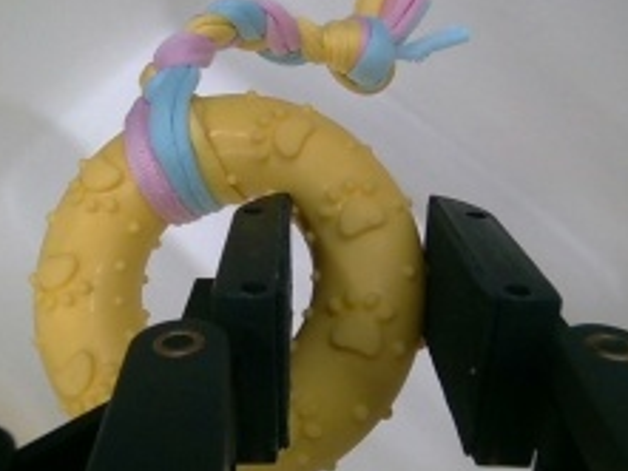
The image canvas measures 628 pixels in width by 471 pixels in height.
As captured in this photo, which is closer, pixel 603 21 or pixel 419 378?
pixel 603 21

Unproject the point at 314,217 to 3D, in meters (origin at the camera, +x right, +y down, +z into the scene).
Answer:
(0.000, -0.003, 0.097)

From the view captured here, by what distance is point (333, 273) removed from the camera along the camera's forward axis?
9.4 cm

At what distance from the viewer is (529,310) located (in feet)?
0.238

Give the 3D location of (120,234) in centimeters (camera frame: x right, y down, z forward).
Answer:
(-3.0, 0.0, 9.7)

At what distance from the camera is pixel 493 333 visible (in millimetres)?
73

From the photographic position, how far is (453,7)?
0.213 meters

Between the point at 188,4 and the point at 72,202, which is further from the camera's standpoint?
the point at 188,4

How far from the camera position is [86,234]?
95 mm

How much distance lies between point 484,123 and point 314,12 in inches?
3.48

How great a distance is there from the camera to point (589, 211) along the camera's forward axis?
23.5 cm

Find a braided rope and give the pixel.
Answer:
(277,38)

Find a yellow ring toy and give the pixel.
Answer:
(359, 273)

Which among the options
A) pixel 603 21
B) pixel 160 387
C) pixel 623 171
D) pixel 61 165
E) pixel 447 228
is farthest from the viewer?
pixel 61 165

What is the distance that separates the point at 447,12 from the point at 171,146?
153mm

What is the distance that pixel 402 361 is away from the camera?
0.093m

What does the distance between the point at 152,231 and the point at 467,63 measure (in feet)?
0.542

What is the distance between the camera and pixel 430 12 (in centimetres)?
22.2

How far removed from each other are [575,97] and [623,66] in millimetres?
23
